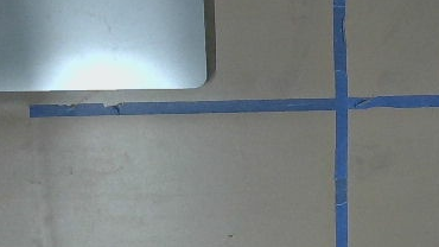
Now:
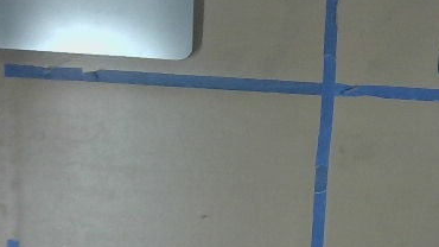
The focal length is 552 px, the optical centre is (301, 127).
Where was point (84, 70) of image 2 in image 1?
[105, 105]
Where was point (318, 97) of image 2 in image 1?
[332, 113]
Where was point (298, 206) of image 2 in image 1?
[321, 218]
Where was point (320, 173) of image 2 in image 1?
[340, 186]
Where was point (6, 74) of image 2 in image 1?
[32, 114]
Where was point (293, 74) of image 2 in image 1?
[306, 92]
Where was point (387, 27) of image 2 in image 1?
[394, 39]
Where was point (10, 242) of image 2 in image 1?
out of view
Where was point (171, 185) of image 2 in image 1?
[197, 208]
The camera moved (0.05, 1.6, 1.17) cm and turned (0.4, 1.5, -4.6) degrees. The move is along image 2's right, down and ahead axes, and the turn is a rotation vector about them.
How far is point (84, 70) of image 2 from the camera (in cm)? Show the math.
Match in image 1: (105, 105)
Lens distortion: small
Corrected for the turn = (105, 105) rotated by (-0.4, -1.5, 4.6) degrees = (91, 92)
Shift in y = 92 − 70 = 22 px
Pixels from centre = 92 − 127 = -35 px
Depth = (focal length × move down − pixels from centre × move ahead) ÷ shift = (552 × 1.6 − (-35) × 1.17) ÷ 22 = (883.2 − (-40.95)) ÷ 22 = 924.15 ÷ 22 = 42.0 cm
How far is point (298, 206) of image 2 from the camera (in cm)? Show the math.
Match in image 1: (321, 218)
Lens distortion: small
Corrected for the turn = (321, 218) rotated by (-0.4, -1.5, 4.6) degrees = (299, 223)
Shift in y = 223 − 206 = 17 px
Pixels from centre = 223 − 127 = 96 px
Depth = (focal length × move down − pixels from centre × move ahead) ÷ shift = (552 × 1.6 − 96 × 1.17) ÷ 17 = (883.2 − 112.32) ÷ 17 = 770.88 ÷ 17 = 45.3 cm
